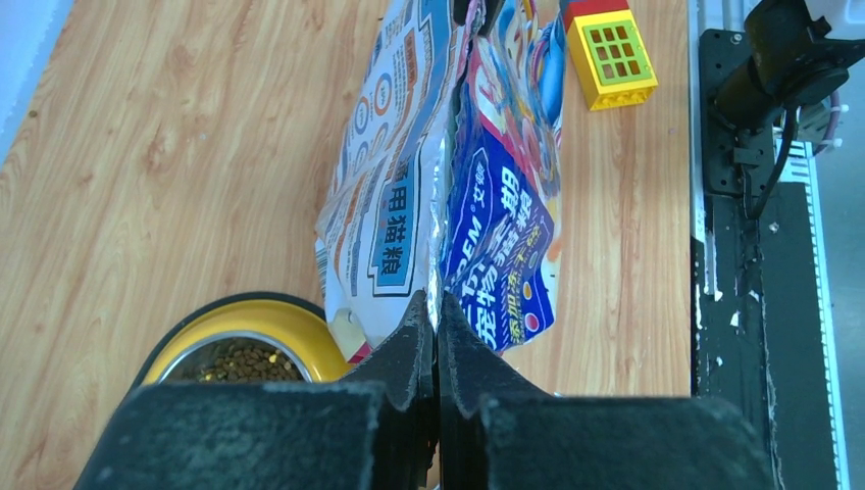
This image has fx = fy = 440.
The toy block at [605, 40] — depth in centimeters? Roughly is fine.
Answer: 46 cm
In the left-right direction, how far is the toy block at [605, 40] from the fingers in centimeters? Roughly is fine.
Answer: Right by 17 cm
